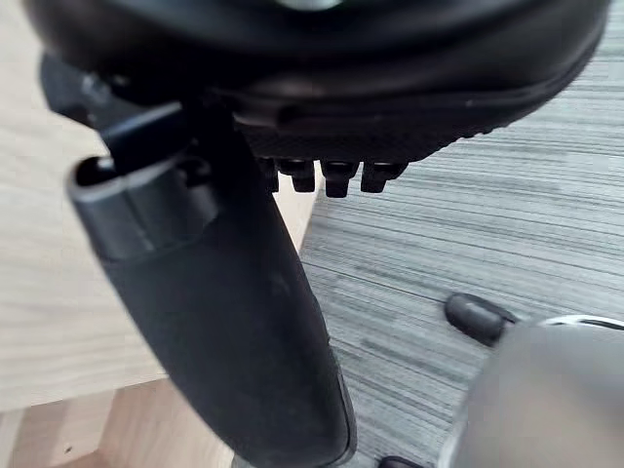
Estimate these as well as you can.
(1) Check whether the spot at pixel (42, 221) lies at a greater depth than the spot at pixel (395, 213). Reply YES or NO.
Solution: NO
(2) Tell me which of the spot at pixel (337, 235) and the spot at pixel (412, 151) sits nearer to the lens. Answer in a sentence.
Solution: In the depth comparison of the spot at pixel (337, 235) and the spot at pixel (412, 151), the closer one is the spot at pixel (412, 151).
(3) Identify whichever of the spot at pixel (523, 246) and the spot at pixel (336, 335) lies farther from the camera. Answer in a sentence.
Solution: Measured from the camera, the farther of the spot at pixel (523, 246) and the spot at pixel (336, 335) is the spot at pixel (336, 335).
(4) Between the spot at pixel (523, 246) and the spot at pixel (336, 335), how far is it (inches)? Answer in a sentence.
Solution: The spot at pixel (336, 335) and the spot at pixel (523, 246) sit about 15.6 inches from each other.
